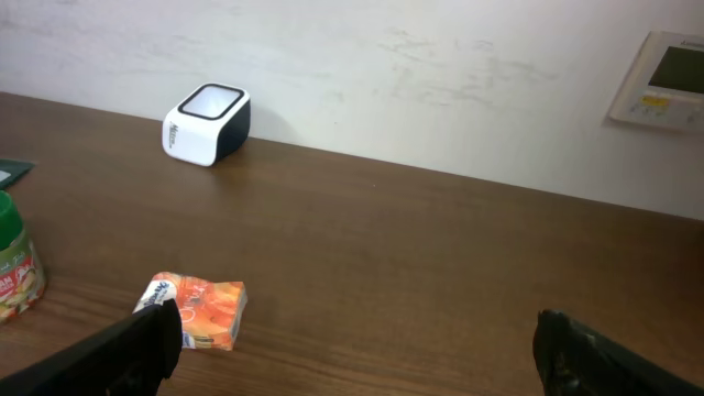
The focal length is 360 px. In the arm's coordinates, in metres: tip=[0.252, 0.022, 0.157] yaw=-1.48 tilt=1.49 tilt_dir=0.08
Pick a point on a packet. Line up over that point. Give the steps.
Packet: at (211, 301)
Going straight down, the gripper lands: below the picture
Offset right in the picture ≈ -0.090 m
Offset up in the picture ≈ 0.134 m
Picture right, in the arm's axes = (cos(yaw), sin(yaw)) = (cos(-1.48), sin(-1.48)) = (0.091, -0.996)
Picture up, in the arm's axes = (-sin(yaw), cos(yaw)) = (0.996, 0.091)
Move = offset right × picture right + offset up × picture up = -0.090 × (0.091, -0.996) + 0.134 × (0.996, 0.091) = (0.125, 0.102) m
Target = tip + move = (0.252, 0.022) + (0.125, 0.102) = (0.377, 0.124) m
Length of the move = √(0.125² + 0.102²) = 0.161 m
Lined up already (within 0.02 m)? 0.161 ≥ 0.02, so no
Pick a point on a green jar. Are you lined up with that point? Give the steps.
Green jar: at (23, 282)
Going straight down, the gripper lands: below the picture
Offset right in the picture ≈ -0.231 m
Offset up in the picture ≈ 0.133 m
Picture right, in the arm's axes = (cos(yaw), sin(yaw)) = (cos(-1.48), sin(-1.48)) = (0.091, -0.996)
Picture up, in the arm's axes = (-sin(yaw), cos(yaw)) = (0.996, 0.091)
Move = offset right × picture right + offset up × picture up = -0.231 × (0.091, -0.996) + 0.133 × (0.996, 0.091) = (0.111, 0.242) m
Target = tip + move = (0.252, 0.022) + (0.111, 0.242) = (0.363, 0.264) m
Length of the move = √(0.111² + 0.242²) = 0.266 m
Lined up (within 0.02 m)? 0.266 ≥ 0.02, so no
